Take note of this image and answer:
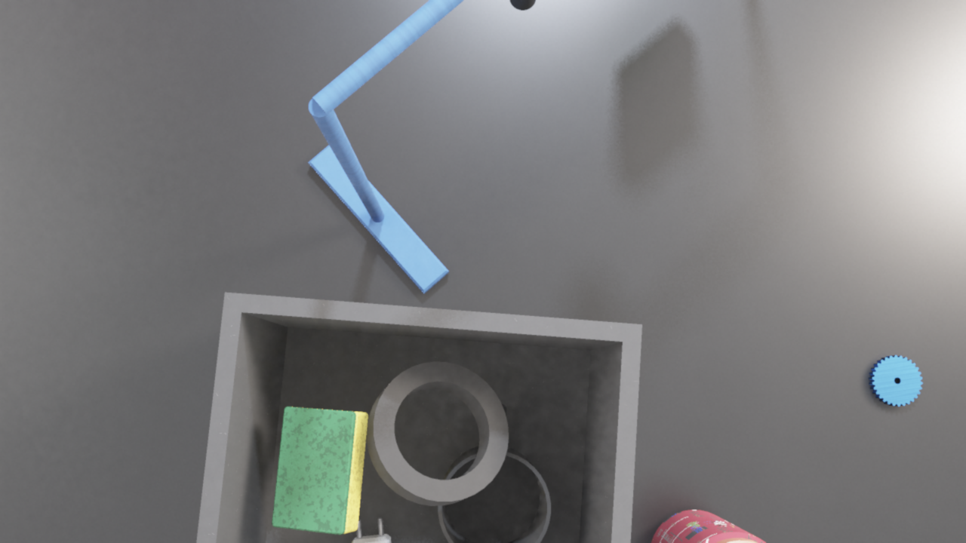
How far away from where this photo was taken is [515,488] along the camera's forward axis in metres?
0.785

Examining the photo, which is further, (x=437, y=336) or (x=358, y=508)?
(x=437, y=336)

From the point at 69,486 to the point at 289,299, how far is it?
1.042 ft

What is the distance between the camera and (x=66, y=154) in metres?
0.823

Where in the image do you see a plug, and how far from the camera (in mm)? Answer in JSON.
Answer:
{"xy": [372, 538], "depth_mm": 764}

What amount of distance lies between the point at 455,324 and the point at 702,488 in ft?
1.009

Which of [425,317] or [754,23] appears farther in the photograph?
[754,23]

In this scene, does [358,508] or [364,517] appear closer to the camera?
[358,508]

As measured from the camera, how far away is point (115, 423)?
793 millimetres

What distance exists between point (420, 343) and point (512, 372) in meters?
0.086

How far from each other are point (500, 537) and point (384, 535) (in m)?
0.101

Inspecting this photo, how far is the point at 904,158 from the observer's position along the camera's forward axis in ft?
2.744

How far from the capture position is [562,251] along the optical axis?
82.0 cm

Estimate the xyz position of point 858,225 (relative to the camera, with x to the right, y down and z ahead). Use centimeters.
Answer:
(34.8, -4.2, 82.7)

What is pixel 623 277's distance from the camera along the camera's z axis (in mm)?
817

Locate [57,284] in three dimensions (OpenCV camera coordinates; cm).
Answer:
(-38.4, 1.2, 80.8)

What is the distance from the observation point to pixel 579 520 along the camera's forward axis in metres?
0.787

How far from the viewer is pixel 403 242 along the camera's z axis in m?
0.806
